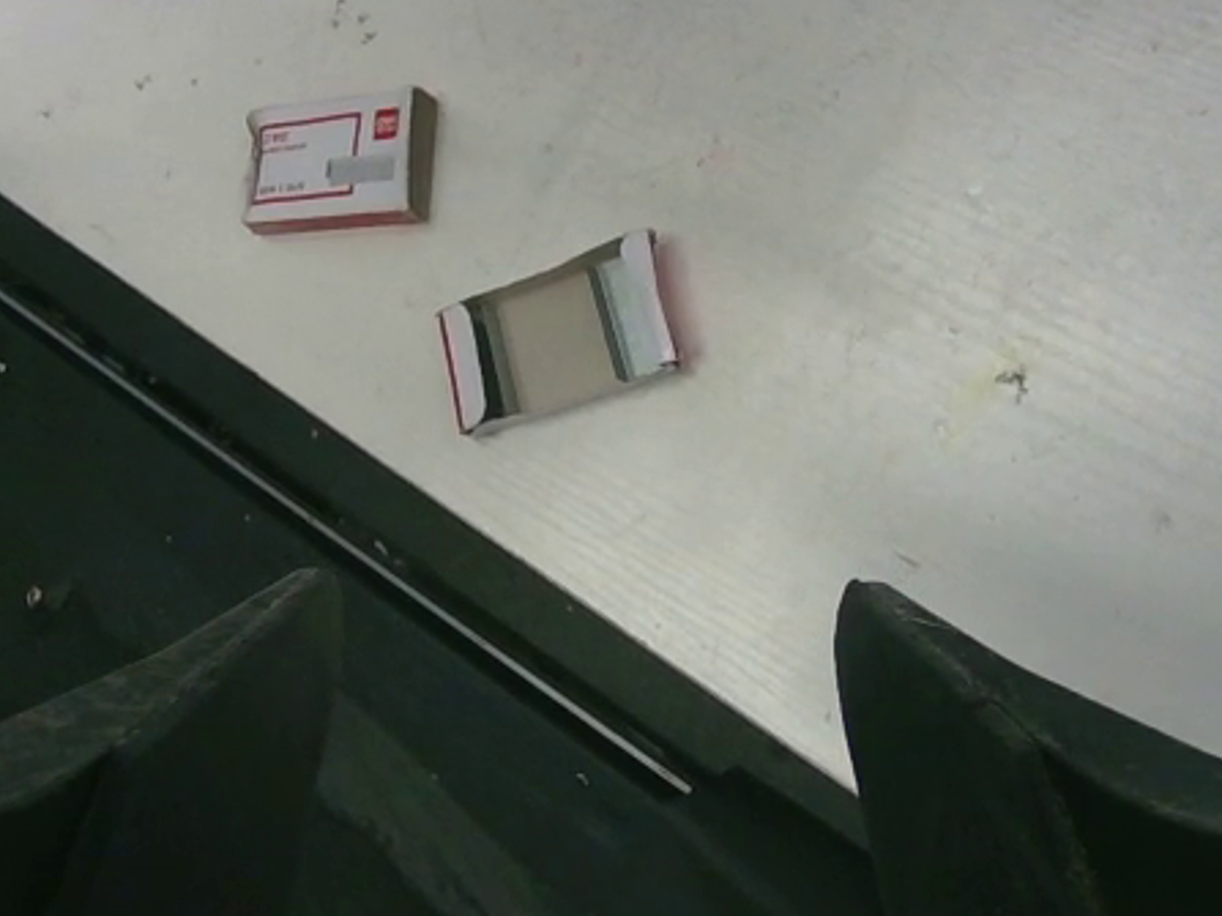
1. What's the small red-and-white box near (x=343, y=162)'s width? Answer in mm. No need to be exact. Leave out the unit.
40
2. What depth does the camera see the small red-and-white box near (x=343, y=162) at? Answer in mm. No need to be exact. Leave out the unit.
333
